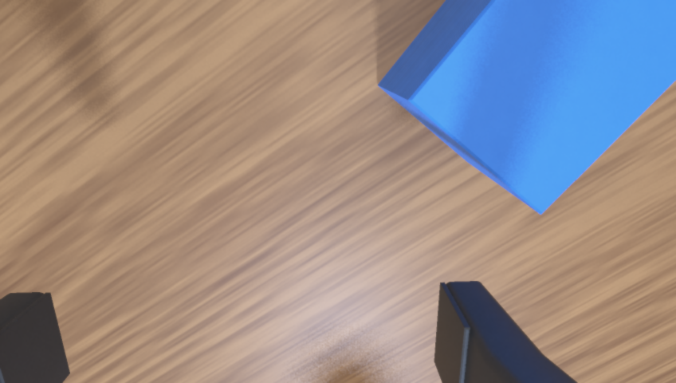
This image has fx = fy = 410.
Looking through the camera, the spot at pixel 155,349 is about 6.8 inches away.
Given the spot at pixel 531,298 and the spot at pixel 198,149, the farther one from the lens is the spot at pixel 531,298.
The spot at pixel 417,41 has a depth from the camera of 5.1 inches.
The spot at pixel 417,11 is at a depth of 5.3 inches.
